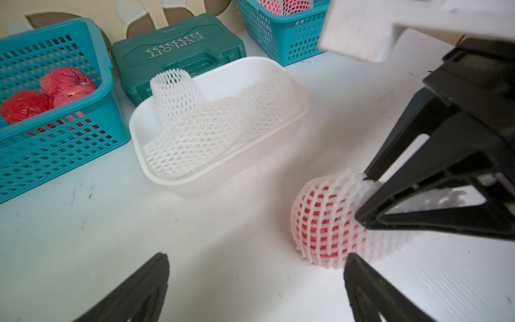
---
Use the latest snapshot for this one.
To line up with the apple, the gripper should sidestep left.
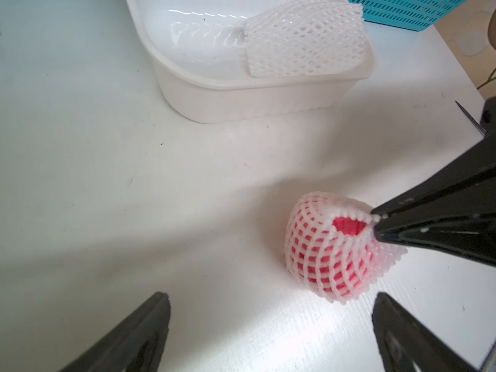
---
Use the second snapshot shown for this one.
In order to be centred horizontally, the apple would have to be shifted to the left.
